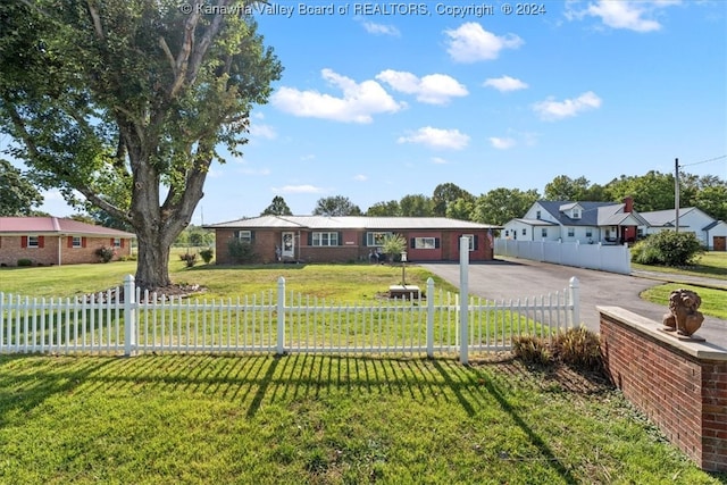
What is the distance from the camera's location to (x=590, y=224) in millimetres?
36406

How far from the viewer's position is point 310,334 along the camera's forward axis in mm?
7477

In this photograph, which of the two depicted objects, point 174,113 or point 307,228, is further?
point 307,228

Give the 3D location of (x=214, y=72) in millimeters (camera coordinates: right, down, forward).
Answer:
(-5348, -6101, 13359)

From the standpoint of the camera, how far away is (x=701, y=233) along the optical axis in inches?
1609

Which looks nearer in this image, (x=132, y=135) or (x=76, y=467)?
(x=76, y=467)

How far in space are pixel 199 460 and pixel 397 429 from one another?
1.94 m

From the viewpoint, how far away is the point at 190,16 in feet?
34.6

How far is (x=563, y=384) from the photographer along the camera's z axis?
4.93 metres

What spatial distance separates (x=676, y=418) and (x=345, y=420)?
3.30 m

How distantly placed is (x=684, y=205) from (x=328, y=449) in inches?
2625

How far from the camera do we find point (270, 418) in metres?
4.09

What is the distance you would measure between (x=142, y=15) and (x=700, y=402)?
14.4 metres

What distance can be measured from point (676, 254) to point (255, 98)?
76.0 feet

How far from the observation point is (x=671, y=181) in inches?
2074

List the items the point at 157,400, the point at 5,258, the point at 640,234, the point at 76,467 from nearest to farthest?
the point at 76,467 → the point at 157,400 → the point at 5,258 → the point at 640,234

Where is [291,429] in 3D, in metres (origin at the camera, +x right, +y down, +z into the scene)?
(-0.76, 1.96, 3.91)

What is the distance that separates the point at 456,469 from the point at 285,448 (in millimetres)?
1617

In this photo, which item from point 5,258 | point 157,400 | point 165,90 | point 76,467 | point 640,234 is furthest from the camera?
point 640,234

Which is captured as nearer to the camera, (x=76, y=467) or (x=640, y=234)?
(x=76, y=467)

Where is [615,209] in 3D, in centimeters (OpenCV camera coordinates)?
(2451, -321, 3634)

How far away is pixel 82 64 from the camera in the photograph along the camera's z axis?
31.0 feet

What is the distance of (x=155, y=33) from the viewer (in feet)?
36.8
